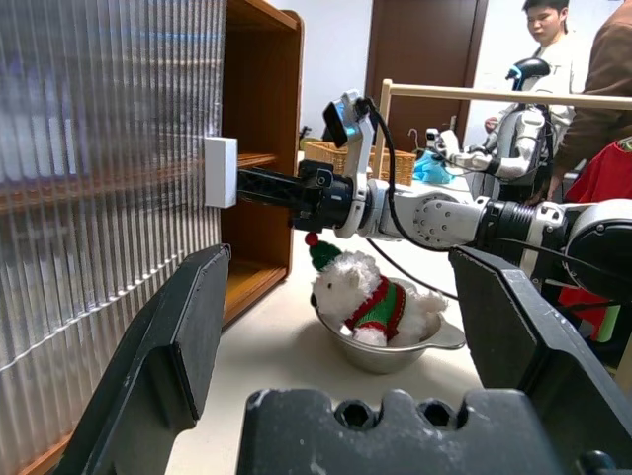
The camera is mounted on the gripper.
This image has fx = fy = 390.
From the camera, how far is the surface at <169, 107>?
283mm
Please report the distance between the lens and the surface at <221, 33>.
326mm
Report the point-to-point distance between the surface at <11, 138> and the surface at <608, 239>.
368mm
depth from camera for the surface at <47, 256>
212mm
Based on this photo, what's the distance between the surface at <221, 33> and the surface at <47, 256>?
227mm
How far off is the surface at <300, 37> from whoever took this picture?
431mm
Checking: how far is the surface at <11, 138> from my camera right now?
187mm
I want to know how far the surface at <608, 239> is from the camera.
269mm
